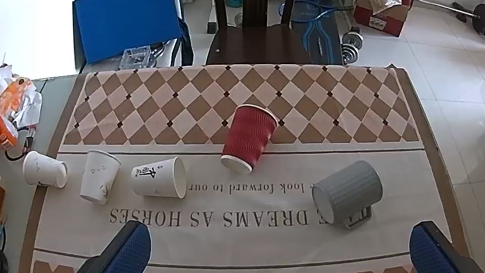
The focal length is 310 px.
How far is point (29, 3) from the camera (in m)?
0.71
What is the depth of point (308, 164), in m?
0.62
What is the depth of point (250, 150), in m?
0.56
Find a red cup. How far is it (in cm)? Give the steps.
Location: (253, 127)
Edge pixels: (230, 169), (261, 107)
Apparent size = √((261 − 230)² + (169 − 107)²) = 69 px
Actual size ≈ 12.8 cm
Depth = focal length × actual size ÷ apparent size = 310 × 12.8 ÷ 69 = 57.5 cm
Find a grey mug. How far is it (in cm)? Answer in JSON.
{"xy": [345, 197], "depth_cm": 49.8}
